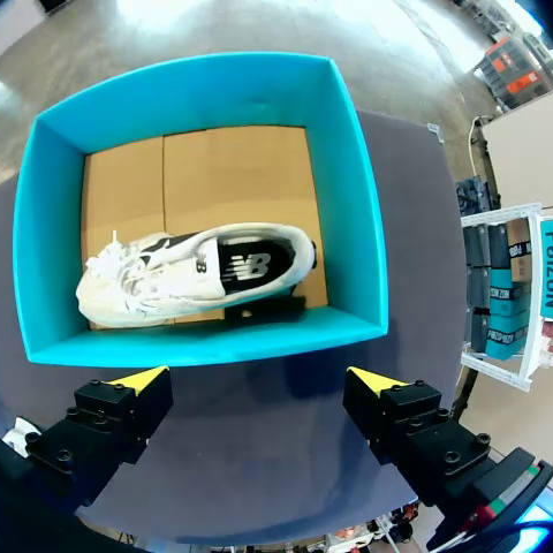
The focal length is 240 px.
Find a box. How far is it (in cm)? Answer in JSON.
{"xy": [203, 92], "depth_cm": 21.9}
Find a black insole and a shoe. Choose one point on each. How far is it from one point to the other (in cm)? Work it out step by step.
Black insole: at (251, 264), depth ≈ 26.7 cm
Shoe: at (154, 279), depth ≈ 21.7 cm
Difference across the image ≈ 9.3 cm
Depth difference = 26.7 - 21.7 = 5.0 cm
Distance = sqrt(difference across the image^2 + depth difference^2) = sqrt(9.3^2 + 5.0^2) = 10.6 cm
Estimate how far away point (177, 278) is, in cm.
21.1
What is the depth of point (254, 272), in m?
0.269
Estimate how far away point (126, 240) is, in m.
0.300
